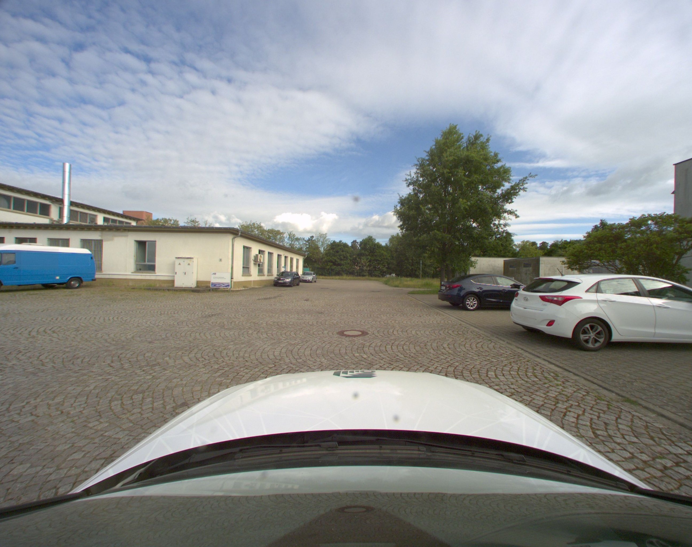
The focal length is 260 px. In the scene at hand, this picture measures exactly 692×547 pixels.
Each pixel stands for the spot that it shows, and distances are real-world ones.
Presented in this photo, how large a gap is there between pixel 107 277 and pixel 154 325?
1647 cm

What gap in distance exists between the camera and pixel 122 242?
60.1 feet

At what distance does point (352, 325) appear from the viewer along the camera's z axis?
23.8 feet

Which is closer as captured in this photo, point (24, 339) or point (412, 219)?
point (24, 339)

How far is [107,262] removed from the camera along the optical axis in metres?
18.4

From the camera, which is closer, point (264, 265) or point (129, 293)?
point (129, 293)

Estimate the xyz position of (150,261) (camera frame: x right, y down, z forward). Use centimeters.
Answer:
(-1549, -81, 1999)

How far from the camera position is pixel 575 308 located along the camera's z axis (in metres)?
5.00

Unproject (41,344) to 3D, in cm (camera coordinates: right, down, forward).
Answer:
(-624, 144, 522)

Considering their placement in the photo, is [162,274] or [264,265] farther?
[264,265]

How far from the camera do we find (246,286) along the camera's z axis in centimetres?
2047

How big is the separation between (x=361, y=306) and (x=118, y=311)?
8772 millimetres

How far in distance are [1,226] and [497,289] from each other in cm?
3228

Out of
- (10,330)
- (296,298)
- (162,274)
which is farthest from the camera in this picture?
(162,274)

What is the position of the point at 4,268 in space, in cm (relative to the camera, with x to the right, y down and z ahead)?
(-1676, -16, 1255)

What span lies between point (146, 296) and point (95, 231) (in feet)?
34.3

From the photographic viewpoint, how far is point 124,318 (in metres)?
7.78

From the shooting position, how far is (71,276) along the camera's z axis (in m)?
15.3

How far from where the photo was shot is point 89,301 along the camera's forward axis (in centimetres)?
1082

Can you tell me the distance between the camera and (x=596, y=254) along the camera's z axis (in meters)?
11.0

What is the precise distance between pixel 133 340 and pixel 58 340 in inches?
56.9

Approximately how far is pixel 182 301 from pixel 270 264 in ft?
49.1

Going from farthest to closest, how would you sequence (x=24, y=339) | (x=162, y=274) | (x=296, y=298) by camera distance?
(x=162, y=274) > (x=296, y=298) > (x=24, y=339)
